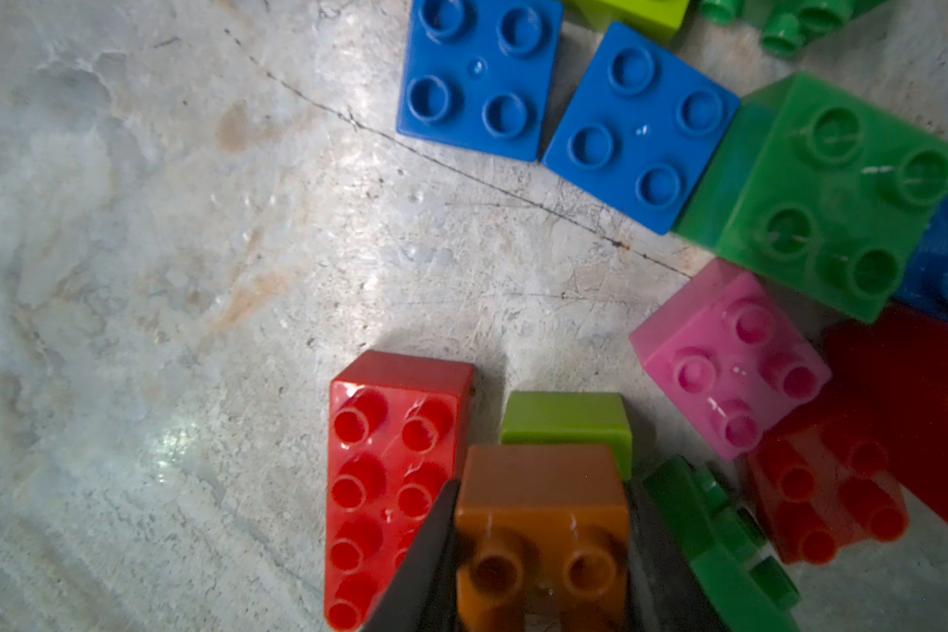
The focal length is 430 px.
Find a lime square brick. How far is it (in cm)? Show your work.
Pixel: (545, 416)
Endpoints: (507, 403), (631, 440)
Size in the image = √((631 - 507)² + (440 - 403)²) = 129 px
True size ≈ 3.2 cm
Depth = focal length × true size / size in the image = 430 × 3.2 / 129 = 10.7 cm
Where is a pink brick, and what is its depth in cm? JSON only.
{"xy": [724, 352], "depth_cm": 9.9}
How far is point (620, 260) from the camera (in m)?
0.115
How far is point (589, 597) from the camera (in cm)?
7.6
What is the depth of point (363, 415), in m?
0.099
